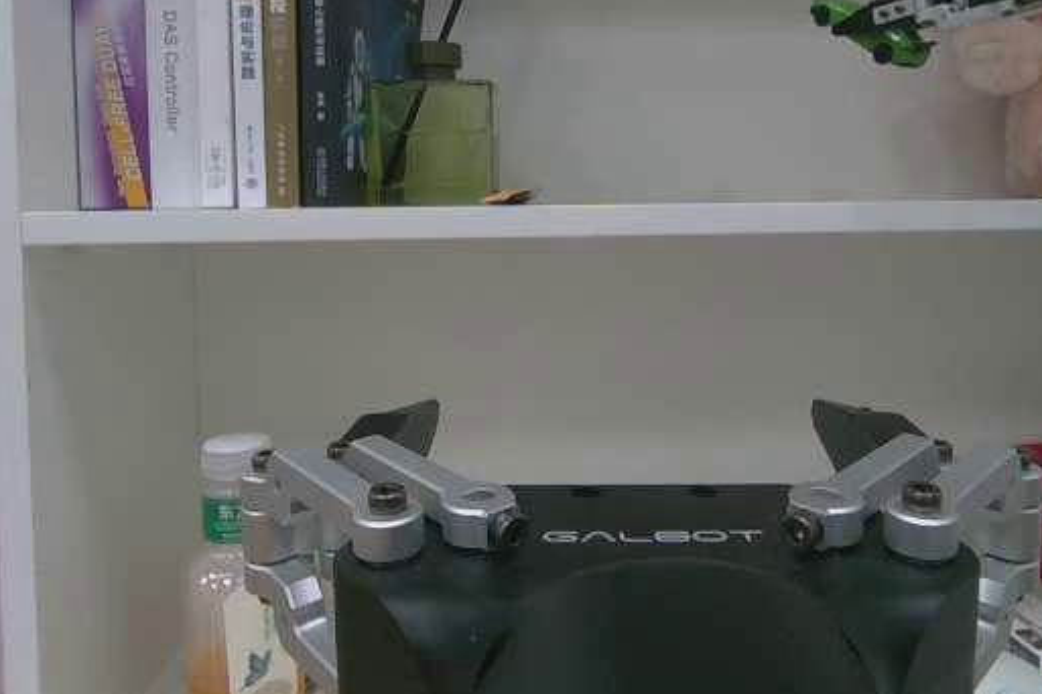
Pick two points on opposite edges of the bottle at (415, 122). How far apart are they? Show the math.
Real size ≈ 8.4 cm
Edges: (372, 122), (492, 122)
Size in pixels = 492 - 372 = 120 px
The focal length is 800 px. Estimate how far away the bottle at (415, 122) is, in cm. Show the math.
Depth = focal length × real size / size in pixels = 800 × 8.4 / 120 = 56.0 cm
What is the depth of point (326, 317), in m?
0.685
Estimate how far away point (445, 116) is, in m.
0.565
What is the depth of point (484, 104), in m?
0.564
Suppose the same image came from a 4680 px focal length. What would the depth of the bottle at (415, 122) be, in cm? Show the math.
Depth = focal length × real size / size in pixels = 4680 × 8.4 / 120 = 327.6 cm
